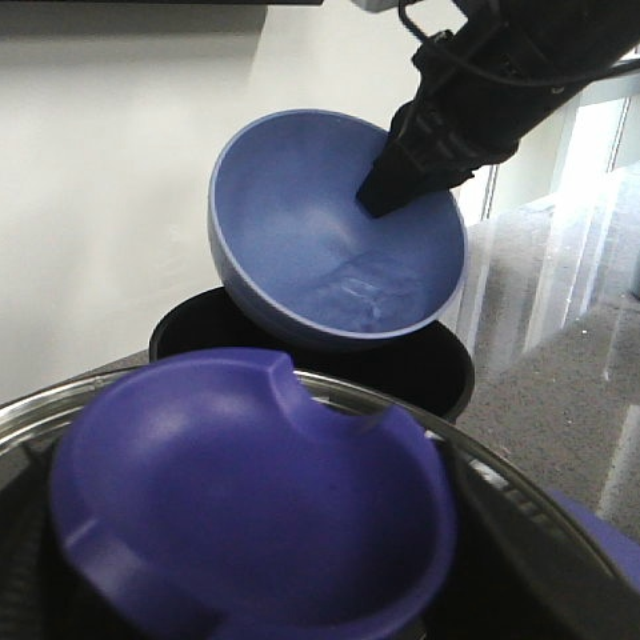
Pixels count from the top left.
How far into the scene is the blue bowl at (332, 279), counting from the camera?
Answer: 0.399 meters
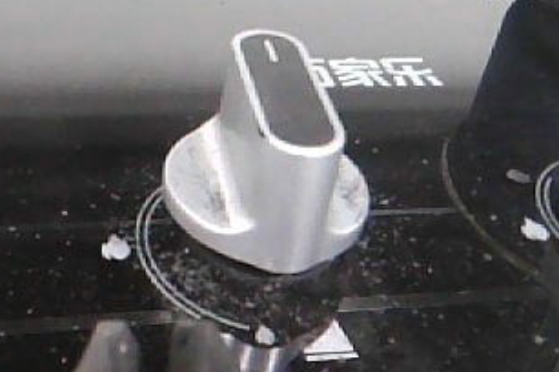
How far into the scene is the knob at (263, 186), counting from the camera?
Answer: 0.173 meters
